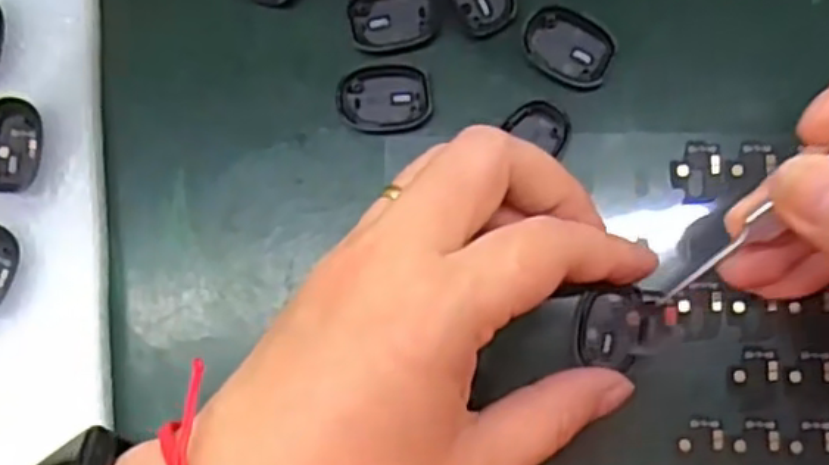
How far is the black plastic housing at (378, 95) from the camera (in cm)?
26.8
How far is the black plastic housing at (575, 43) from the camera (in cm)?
26.5
